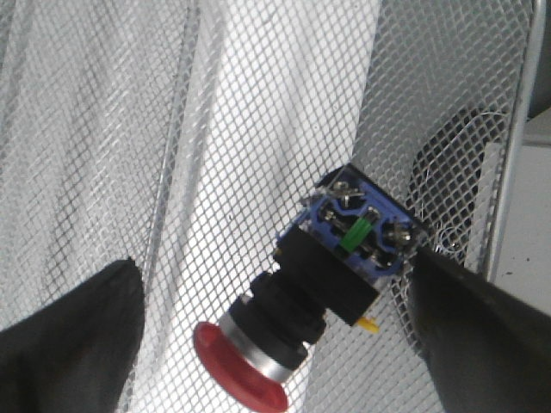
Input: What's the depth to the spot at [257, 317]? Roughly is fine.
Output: 13 cm
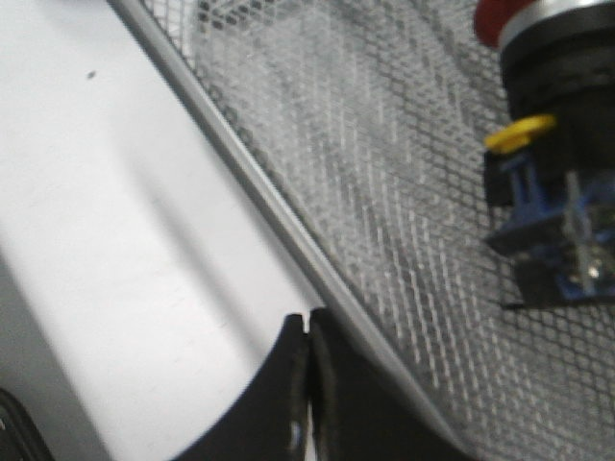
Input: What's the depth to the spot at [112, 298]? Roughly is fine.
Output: 18 cm
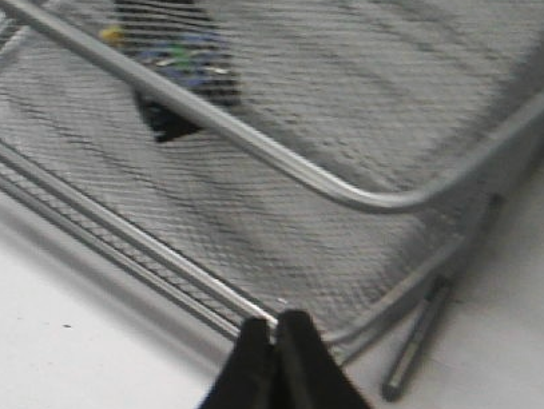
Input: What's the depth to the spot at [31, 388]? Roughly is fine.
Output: 29 cm
